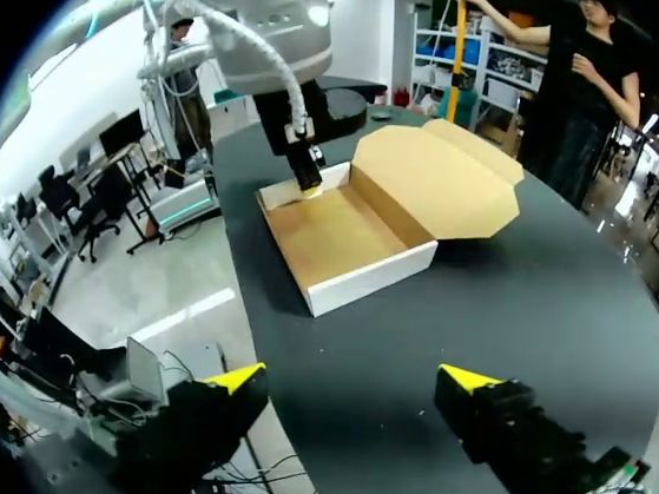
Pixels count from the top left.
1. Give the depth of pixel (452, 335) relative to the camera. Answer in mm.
About 206 millimeters.
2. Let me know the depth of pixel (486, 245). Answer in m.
About 0.289 meters.
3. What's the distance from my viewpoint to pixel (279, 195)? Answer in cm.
About 35.5 centimeters.
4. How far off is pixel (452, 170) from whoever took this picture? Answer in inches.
About 11.5 inches.
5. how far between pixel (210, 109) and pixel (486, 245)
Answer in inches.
About 113.9 inches.
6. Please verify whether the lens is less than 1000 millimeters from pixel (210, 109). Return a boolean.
False
